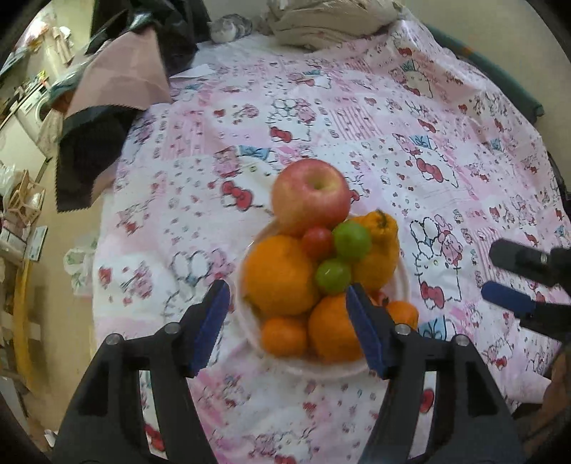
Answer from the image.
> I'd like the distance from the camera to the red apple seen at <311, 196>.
7.6 inches
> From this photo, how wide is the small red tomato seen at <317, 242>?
1.0 inches
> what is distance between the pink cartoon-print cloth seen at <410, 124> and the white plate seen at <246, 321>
18.7 inches
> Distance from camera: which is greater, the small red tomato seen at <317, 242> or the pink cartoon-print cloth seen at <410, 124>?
the pink cartoon-print cloth
